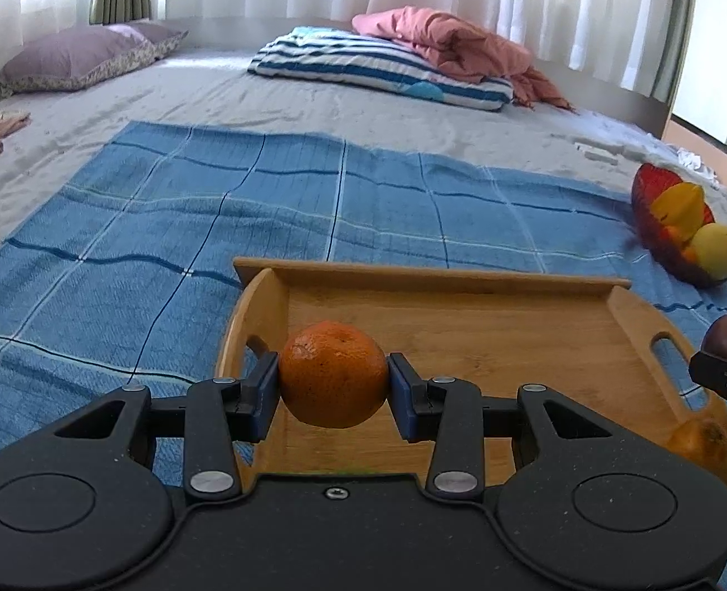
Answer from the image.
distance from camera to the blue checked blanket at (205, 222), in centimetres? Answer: 35.2 cm.
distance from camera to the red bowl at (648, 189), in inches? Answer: 19.2 in.
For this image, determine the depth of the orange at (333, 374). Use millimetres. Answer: 127 mm.
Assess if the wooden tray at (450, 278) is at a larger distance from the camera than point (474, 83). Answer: Nope.
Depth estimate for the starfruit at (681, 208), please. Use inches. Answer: 18.0 in.
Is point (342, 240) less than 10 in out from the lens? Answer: Nope.
